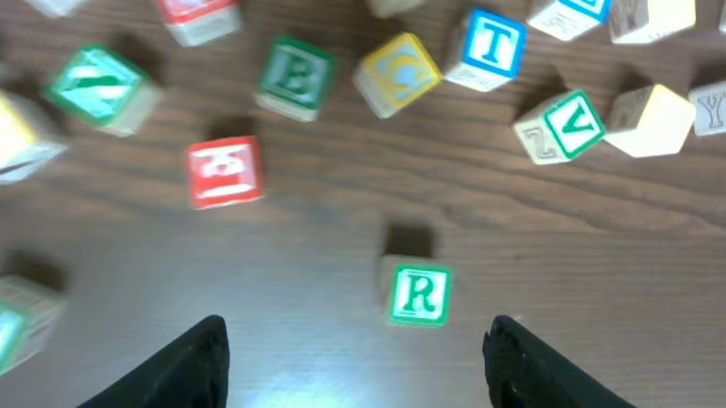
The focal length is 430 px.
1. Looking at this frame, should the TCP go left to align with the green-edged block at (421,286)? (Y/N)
N
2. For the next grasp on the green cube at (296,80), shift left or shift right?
left
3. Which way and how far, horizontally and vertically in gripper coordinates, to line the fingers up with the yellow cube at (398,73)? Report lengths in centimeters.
right: 2.2 cm / up: 3.2 cm
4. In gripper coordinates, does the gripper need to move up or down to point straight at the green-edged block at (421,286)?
down
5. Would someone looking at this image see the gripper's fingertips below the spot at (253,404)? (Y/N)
N
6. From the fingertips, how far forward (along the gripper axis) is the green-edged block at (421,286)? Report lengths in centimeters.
about 9.9 cm
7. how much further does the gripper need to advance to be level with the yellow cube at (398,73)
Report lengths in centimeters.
about 14.4 cm
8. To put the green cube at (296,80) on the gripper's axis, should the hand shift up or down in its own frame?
up
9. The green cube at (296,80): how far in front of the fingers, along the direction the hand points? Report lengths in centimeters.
about 13.5 cm
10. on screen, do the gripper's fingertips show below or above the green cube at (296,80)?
below
